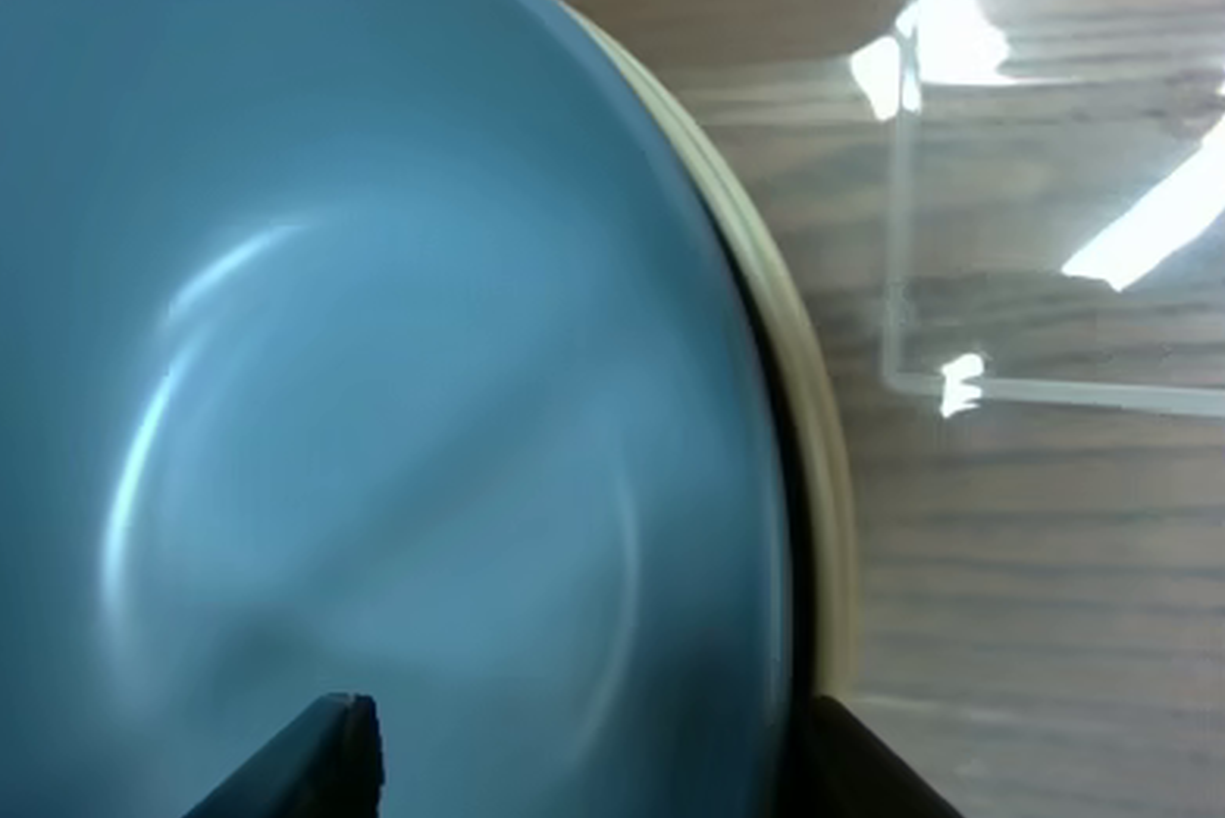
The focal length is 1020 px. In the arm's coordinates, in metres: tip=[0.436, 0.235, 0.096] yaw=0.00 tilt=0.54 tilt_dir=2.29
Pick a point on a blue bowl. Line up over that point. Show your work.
Blue bowl: pixel (239, 409)
Spot straight below the gripper: (766, 556)
Offset right in the picture ≈ -0.084 m
Offset up in the picture ≈ 0.028 m
Picture right, in the arm's axes = (cos(yaw), sin(yaw)) = (cos(0.00), sin(0.00)) = (1.000, 0.000)
Picture up, in the arm's axes = (-sin(yaw), cos(yaw)) = (0.000, 1.000)
Move = offset right × picture right + offset up × picture up = -0.084 × (1.000, 0.000) + 0.028 × (0.000, 1.000) = (-0.084, 0.028) m
Goal = tip + move = (0.436, 0.235) + (-0.084, 0.028) = (0.352, 0.263) m
Distance to move = √((-0.084)² + 0.028²) = 0.089 m
Already lined up (within 0.02 m)? 0.089 ≥ 0.02, so no
